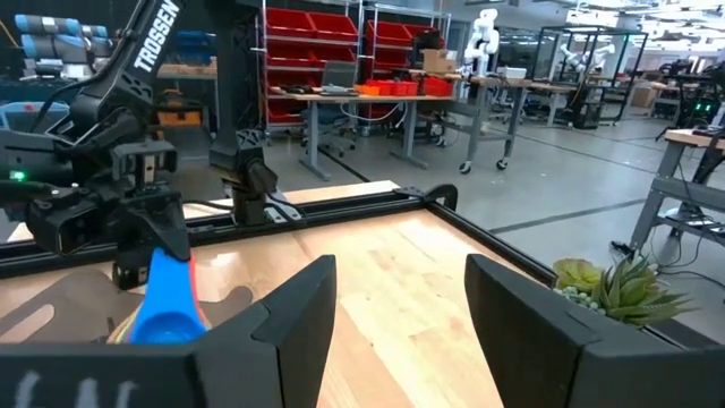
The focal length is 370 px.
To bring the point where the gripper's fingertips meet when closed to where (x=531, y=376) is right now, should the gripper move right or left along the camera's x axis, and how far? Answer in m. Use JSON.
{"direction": "right", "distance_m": 0.022}

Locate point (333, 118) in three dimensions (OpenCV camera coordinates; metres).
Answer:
(-0.312, -0.895, 3.757)

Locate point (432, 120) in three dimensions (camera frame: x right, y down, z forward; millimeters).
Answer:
(754, -940, 4047)

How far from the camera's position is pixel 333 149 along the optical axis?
4.033m

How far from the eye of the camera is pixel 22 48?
6.194 feet

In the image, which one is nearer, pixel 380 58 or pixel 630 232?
pixel 630 232

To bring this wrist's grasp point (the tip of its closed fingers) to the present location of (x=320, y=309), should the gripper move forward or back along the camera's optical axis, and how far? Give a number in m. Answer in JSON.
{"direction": "back", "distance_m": 0.027}

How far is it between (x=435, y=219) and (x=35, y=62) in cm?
241.2

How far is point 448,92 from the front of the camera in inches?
139.20

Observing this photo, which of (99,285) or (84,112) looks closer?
(84,112)

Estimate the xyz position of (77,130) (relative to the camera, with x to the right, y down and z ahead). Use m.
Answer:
(-0.296, -0.077, 0.374)

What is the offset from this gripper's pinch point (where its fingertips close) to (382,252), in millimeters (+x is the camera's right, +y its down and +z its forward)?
(19, 57, 486)

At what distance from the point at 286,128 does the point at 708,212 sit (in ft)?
11.769

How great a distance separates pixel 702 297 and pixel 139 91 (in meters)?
2.619

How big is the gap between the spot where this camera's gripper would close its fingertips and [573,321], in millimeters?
52

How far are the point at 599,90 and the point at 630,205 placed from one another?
3257mm

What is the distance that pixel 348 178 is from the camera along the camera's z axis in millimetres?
3228

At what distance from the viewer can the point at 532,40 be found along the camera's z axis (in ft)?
16.523

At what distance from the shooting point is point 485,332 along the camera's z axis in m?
0.091

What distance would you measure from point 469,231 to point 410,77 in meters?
3.277

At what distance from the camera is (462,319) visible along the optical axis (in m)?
0.456

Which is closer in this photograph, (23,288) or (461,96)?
(23,288)

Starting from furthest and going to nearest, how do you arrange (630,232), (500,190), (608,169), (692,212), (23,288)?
(608,169) > (500,190) > (630,232) > (692,212) > (23,288)

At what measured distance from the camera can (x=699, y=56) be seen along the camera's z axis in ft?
15.359

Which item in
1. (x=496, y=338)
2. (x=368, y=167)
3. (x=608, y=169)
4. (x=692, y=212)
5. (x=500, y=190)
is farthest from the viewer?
(x=608, y=169)

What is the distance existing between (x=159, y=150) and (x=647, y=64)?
6633 mm

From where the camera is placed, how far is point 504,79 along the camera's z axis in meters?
3.377
